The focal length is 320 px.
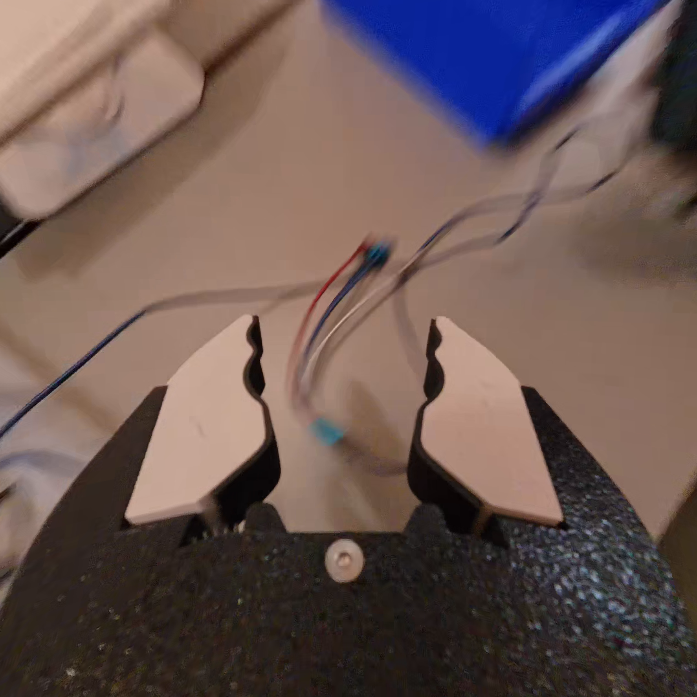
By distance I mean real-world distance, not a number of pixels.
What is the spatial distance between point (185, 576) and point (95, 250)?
0.361 meters

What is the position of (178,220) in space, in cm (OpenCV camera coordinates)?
(-16.8, -12.7, 30.7)

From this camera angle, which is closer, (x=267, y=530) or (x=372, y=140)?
(x=267, y=530)

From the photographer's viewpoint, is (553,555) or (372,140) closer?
(553,555)

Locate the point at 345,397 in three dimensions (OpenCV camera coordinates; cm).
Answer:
(-0.4, 4.0, 26.6)

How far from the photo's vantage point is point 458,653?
1.62 inches

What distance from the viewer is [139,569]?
0.170ft

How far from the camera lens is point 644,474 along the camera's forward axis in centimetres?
24.7

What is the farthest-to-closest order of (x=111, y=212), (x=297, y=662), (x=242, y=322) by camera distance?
(x=111, y=212) > (x=242, y=322) > (x=297, y=662)

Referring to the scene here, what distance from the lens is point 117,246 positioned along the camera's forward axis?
0.303m

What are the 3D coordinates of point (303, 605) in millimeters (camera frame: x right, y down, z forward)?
(-6, 36, 45)

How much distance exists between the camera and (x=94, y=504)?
60 mm

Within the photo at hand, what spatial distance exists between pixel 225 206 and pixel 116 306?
0.453ft

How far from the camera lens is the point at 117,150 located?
321 mm

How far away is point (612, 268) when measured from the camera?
28.2cm

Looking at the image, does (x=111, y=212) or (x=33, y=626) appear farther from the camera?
(x=111, y=212)

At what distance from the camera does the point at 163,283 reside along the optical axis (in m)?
0.293

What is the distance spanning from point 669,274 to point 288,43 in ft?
1.476

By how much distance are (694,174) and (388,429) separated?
256 millimetres

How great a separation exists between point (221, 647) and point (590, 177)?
41.0 centimetres

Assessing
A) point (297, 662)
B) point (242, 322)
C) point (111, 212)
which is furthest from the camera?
point (111, 212)

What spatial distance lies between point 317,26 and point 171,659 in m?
0.507

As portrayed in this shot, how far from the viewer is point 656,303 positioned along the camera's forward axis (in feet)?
0.899
